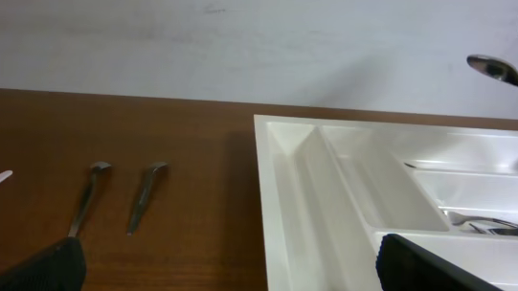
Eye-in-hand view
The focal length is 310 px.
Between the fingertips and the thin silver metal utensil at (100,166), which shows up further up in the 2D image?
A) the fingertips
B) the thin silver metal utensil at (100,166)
B) the thin silver metal utensil at (100,166)
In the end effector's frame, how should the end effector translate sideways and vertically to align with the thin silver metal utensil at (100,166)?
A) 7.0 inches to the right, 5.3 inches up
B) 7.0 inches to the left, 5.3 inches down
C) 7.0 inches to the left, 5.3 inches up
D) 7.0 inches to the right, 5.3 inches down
B) 7.0 inches to the left, 5.3 inches down
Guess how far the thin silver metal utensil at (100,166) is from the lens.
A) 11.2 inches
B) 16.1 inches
B) 16.1 inches
